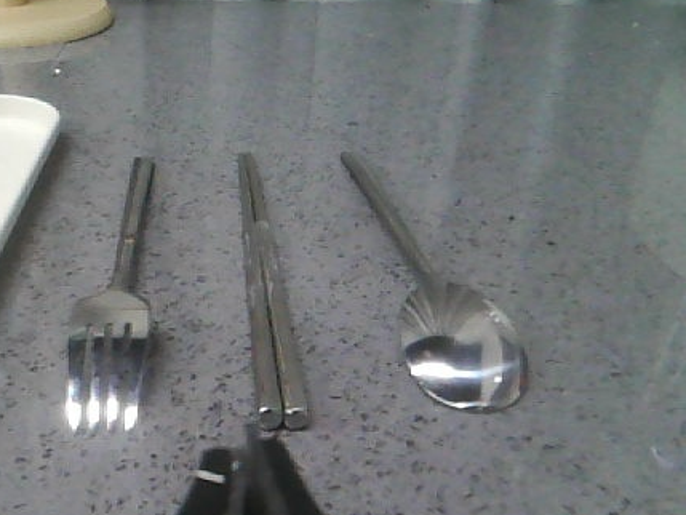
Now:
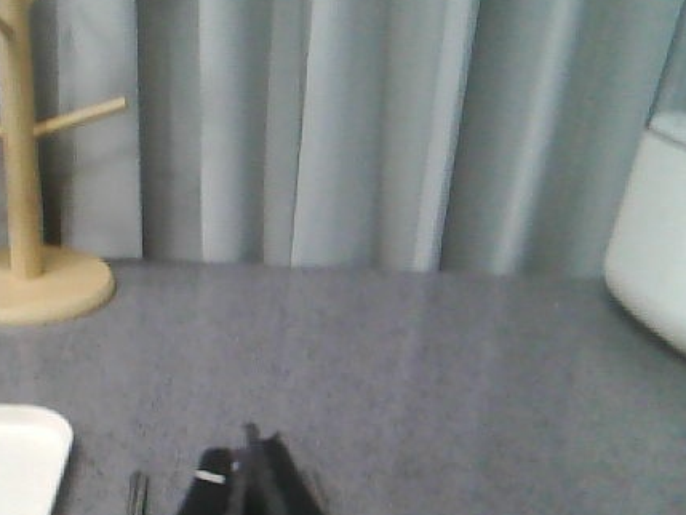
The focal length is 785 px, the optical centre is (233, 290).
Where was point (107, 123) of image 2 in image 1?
out of view
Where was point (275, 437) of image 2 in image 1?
[308, 131]
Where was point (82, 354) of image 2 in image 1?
[74, 69]
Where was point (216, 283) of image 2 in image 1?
[232, 16]
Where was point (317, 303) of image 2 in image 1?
[352, 28]
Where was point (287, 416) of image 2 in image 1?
[321, 114]
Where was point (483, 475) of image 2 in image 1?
[567, 155]
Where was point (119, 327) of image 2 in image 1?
[118, 48]
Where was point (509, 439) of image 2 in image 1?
[595, 126]
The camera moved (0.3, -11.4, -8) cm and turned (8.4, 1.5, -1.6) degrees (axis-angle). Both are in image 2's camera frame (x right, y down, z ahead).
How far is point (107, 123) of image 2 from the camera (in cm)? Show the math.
Match in image 1: out of view, so can't triangulate
Estimated depth ≈ 70.9 cm
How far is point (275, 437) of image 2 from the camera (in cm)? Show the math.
Match in image 1: (308, 131)
Lens distortion: small
With the camera's turn undone = (308, 131) rotated by (-8.4, -1.5, 1.6) degrees = (289, 250)
Parallax in y = 250 − 437 = -187 px
Pixels from centre = 250 − 290 = -40 px
Depth = (focal length × move down − pixels from centre × move ahead) ÷ parallax = (785 × (-11.4) − (-40) × (-8)) ÷ (-187) = (-8949 − 320) ÷ (-187) = -9269 ÷ (-187) = 49.6 cm
